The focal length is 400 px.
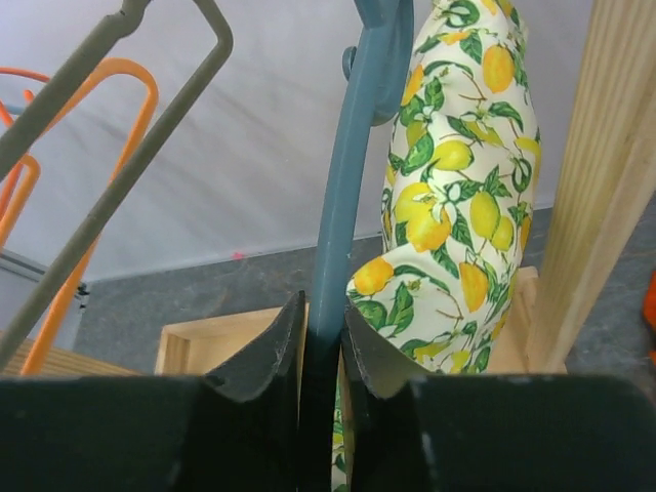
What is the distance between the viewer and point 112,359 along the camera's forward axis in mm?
738

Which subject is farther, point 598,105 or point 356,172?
point 598,105

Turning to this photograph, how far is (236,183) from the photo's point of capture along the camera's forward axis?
1.877 feet

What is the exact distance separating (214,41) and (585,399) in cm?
42.5

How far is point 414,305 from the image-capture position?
0.594ft

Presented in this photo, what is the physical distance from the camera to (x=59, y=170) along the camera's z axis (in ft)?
1.810

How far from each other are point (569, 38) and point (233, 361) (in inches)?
16.88

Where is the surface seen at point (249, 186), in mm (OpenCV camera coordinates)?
(-109, -87, 574)

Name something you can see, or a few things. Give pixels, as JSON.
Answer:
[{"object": "slate-blue plastic hanger", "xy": [354, 154]}]

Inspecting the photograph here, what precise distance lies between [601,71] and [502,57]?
0.309 feet

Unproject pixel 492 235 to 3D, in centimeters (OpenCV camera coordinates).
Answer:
(8.0, -0.6, 19.2)

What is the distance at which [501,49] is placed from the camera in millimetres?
222

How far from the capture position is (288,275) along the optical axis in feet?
2.248

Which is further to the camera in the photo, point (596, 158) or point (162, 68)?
point (162, 68)

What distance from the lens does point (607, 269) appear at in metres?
0.206

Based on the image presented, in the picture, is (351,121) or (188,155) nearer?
(351,121)

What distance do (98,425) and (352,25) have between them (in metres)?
0.399

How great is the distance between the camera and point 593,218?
178 millimetres
